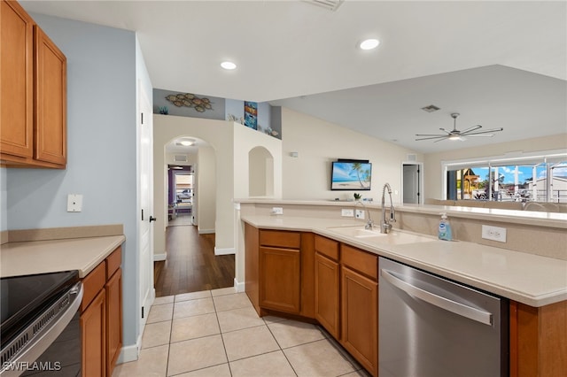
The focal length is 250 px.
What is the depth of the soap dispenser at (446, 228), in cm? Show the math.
Edges: (445, 213), (445, 240)
True span ≈ 18.4 cm
Span in pixels = 240 - 213 = 27 px
Distance = focal length · true span / span in pixels = 250 · 18.4 / 27 = 170.4 cm
